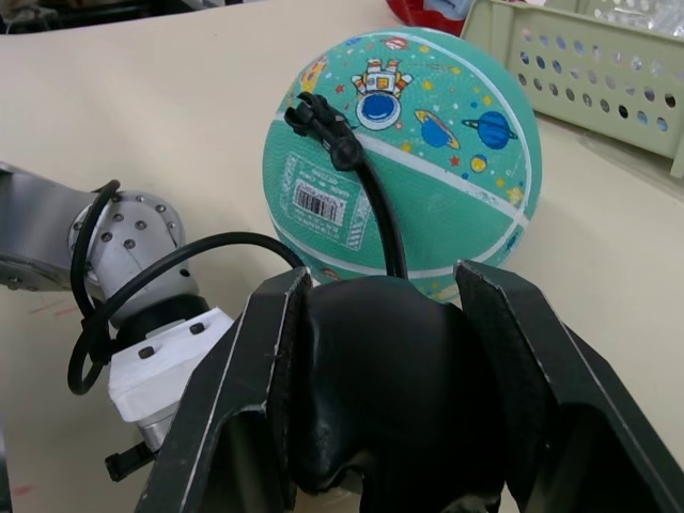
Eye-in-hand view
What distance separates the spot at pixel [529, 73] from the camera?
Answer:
Estimated at 460 millimeters.
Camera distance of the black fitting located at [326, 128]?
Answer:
It's about 190 millimeters away.
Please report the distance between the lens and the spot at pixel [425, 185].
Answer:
Around 205 millimeters.
